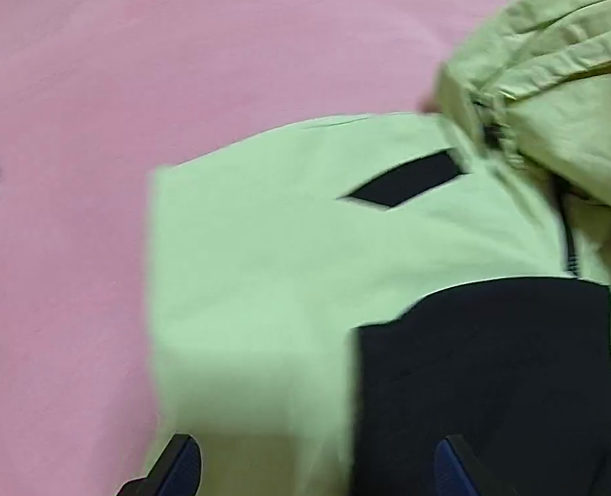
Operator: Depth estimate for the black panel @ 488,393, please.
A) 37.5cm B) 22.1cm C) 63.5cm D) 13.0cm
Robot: B
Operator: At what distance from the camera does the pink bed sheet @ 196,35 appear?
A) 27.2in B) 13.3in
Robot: B
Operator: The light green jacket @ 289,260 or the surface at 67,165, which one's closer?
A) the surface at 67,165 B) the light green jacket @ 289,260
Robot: B
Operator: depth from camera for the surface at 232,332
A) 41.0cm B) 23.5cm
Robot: B
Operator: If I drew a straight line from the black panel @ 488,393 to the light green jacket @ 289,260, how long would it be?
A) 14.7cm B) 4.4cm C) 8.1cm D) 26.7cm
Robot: A
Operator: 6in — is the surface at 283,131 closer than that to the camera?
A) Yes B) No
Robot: B
